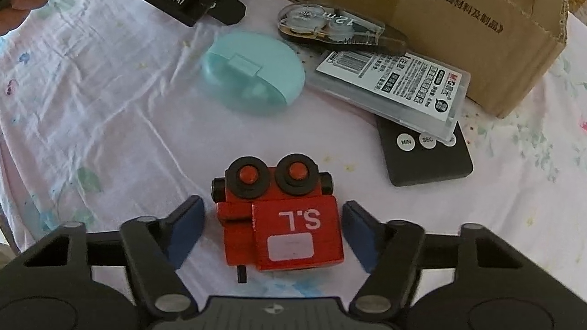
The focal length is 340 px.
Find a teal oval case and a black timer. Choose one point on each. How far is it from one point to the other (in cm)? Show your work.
Teal oval case: at (251, 74), depth ≈ 17.8 cm
Black timer: at (427, 160), depth ≈ 16.8 cm
Offset across the image ≈ 10.4 cm
Depth offset = 17.8 - 16.8 = 1.0 cm
Total distance = √(offset across the image² + depth offset²) = √(10.4² + 1.0²) = 10.4 cm
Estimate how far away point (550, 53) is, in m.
0.130
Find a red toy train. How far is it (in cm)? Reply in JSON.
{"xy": [285, 224], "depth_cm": 13.1}
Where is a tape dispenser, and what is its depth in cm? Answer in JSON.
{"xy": [331, 26], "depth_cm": 19.9}
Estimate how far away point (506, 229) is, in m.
0.155
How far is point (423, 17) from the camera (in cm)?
17.6
